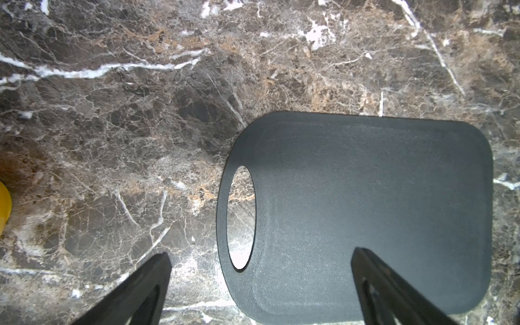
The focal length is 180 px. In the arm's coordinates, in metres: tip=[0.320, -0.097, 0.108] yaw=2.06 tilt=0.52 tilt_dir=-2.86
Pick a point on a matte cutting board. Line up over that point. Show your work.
Matte cutting board: at (366, 210)
Going straight down, the gripper lands at: (244, 213)
Offset right in the picture ≈ 0.136 m
Offset up in the picture ≈ -0.001 m
Picture right, in the arm's axes = (cos(yaw), sin(yaw)) = (cos(2.06), sin(2.06)) = (-0.470, 0.883)
Picture up, in the arm's axes = (-sin(yaw), cos(yaw)) = (-0.883, -0.470)
Move = offset right × picture right + offset up × picture up = 0.136 × (-0.470, 0.883) + (-0.001) × (-0.883, -0.470) = (-0.063, 0.121) m
Target = tip + move = (0.320, -0.097) + (-0.063, 0.121) = (0.257, 0.024) m
Distance to move = √((-0.063)² + 0.121²) = 0.136 m
Lined up to begin with (within 0.02 m)? 0.136 ≥ 0.02, so no
